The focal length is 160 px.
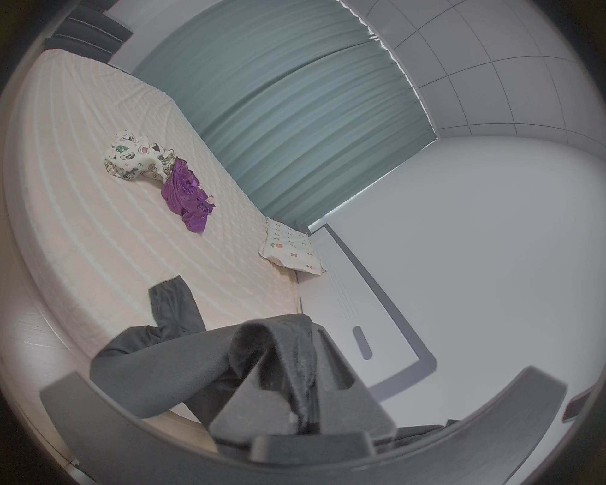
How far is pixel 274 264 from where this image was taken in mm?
1052

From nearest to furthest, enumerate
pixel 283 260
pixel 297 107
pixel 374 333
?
pixel 374 333 → pixel 283 260 → pixel 297 107

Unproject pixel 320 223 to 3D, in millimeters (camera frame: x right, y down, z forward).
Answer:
(208, -215, 1831)

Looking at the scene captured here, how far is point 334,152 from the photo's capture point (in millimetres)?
1681

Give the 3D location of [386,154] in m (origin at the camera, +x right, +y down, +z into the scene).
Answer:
(1.042, -1.085, 1.735)

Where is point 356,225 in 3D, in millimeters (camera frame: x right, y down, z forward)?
(444, -141, 1303)

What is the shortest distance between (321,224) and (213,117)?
168.9 centimetres

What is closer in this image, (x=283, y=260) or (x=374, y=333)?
(x=374, y=333)

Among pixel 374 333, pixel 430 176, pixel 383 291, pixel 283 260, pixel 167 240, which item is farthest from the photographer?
pixel 430 176

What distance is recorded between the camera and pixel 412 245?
0.771m

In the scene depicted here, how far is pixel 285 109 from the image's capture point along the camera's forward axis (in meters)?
1.433

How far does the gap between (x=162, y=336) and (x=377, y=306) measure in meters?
0.732

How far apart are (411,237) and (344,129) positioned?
1468 mm

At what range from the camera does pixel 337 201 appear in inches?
76.09

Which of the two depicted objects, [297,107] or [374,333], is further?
[297,107]

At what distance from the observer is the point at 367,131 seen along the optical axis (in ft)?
5.268

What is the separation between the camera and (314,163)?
1716 mm

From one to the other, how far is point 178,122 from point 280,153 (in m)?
1.025

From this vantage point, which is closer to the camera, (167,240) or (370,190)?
(167,240)

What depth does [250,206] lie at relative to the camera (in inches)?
52.87

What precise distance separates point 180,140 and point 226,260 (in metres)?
0.887

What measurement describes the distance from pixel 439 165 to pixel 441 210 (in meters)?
0.794

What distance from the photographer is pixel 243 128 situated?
57.56 inches
